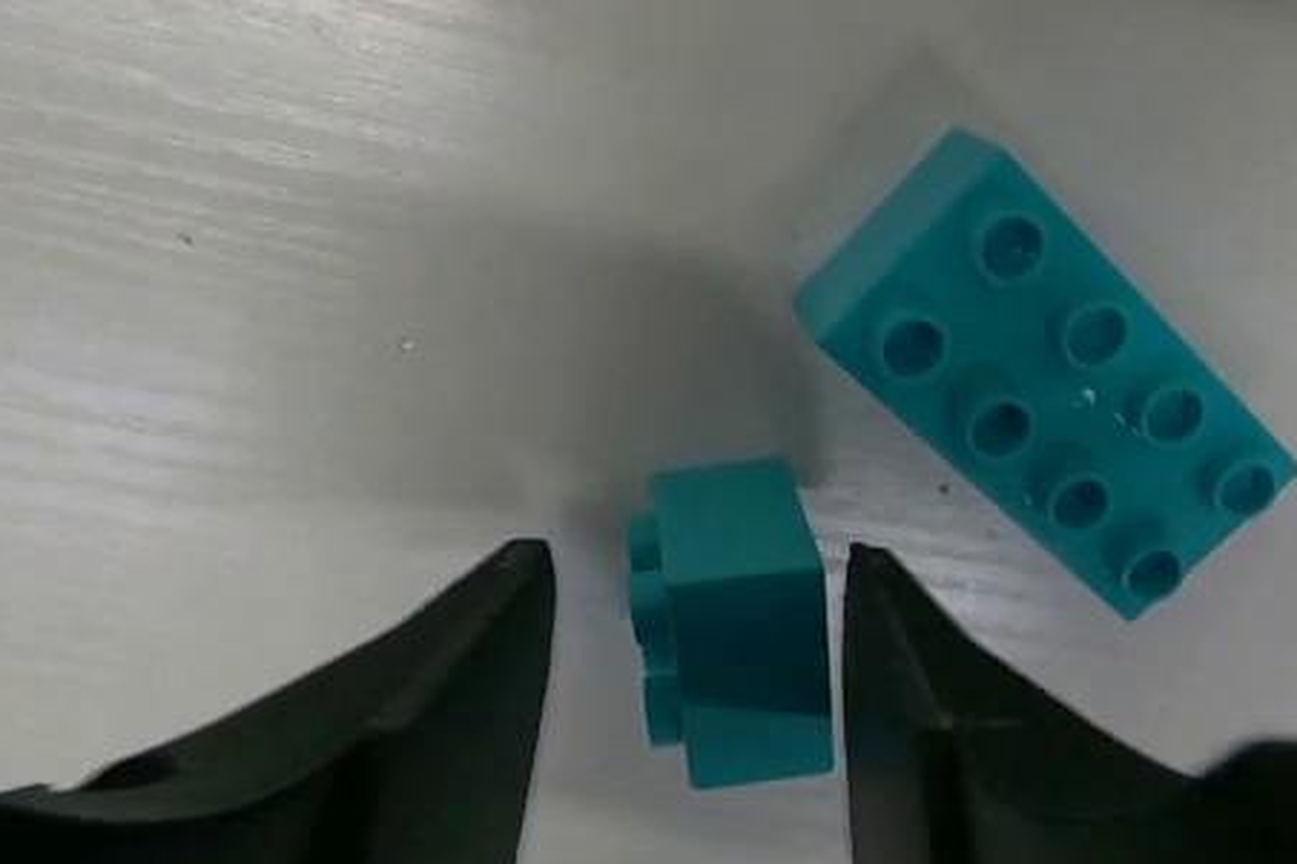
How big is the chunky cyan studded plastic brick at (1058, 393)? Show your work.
Physical span ≈ 6.4 cm
Edges: (877, 212), (1211, 547)
Apparent span = √((1211 − 877)² + (547 − 212)²) = 473 px
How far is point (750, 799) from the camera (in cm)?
18.6
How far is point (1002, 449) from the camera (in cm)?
14.1
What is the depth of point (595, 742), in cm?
17.8
